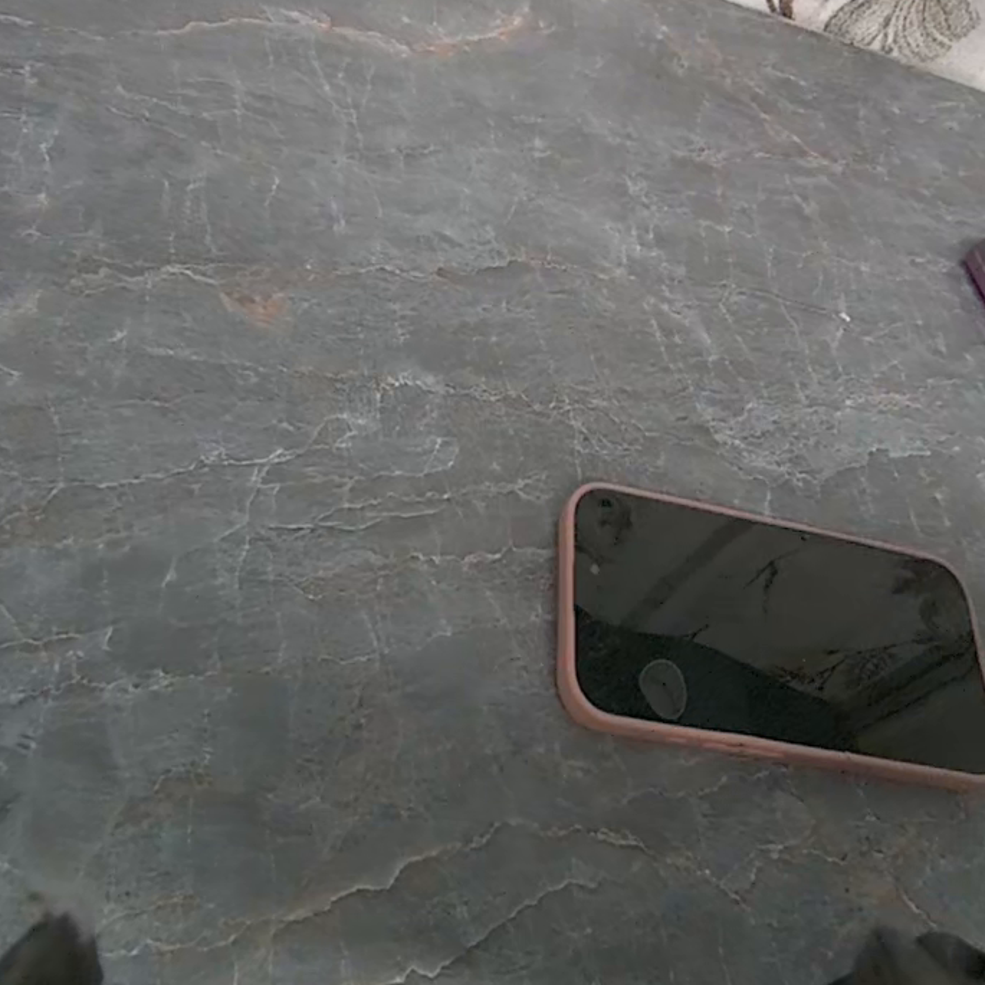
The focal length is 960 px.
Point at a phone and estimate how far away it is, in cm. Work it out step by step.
Position in the image: (752, 636)
Edge pixels: (761, 758), (799, 527)
Size in pixels = sqrt((799 - 761)**2 + (758 - 527)**2) = 234 px
True size ~ 7.6 cm
Distance = focal length * true size / size in pixels = 960 * 7.6 / 234 = 31.2 cm
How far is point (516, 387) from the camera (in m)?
0.340
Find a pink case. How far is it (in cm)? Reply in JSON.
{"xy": [571, 696], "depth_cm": 27.6}
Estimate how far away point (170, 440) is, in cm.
29.3
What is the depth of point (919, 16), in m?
0.559
